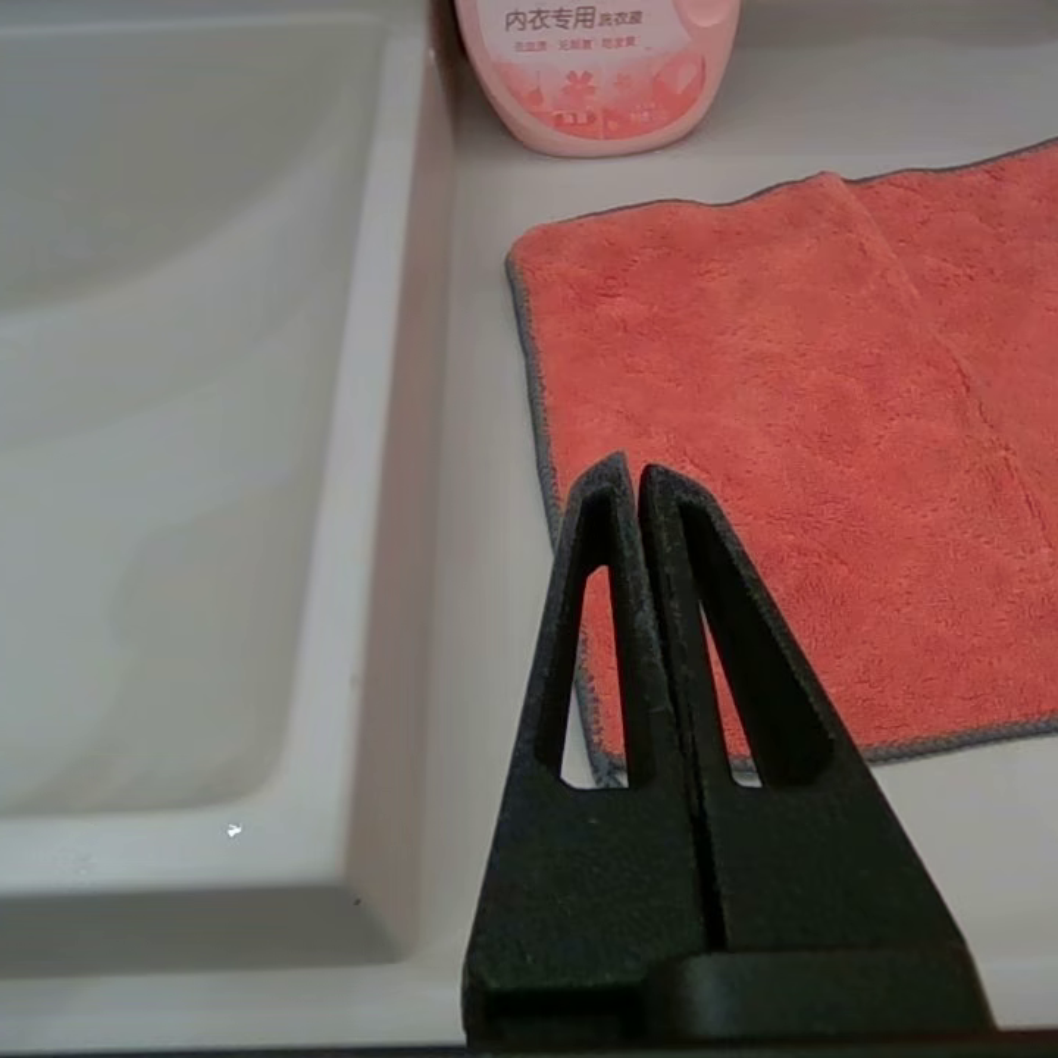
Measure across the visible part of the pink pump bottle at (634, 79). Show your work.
True span ~ 9.0 cm
Edges: (479, 79), (722, 79)
Span in the image = 722 - 479 = 243 px
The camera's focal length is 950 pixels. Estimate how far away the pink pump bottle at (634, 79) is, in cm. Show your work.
Depth = focal length * true span / span in the image = 950 * 9.0 / 243 = 35.2 cm
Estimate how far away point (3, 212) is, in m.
0.388
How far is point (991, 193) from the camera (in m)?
0.347
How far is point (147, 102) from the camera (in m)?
0.358
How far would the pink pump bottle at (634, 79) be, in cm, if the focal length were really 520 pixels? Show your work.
Depth = focal length * true span / span in the image = 520 * 9.0 / 243 = 19.3 cm
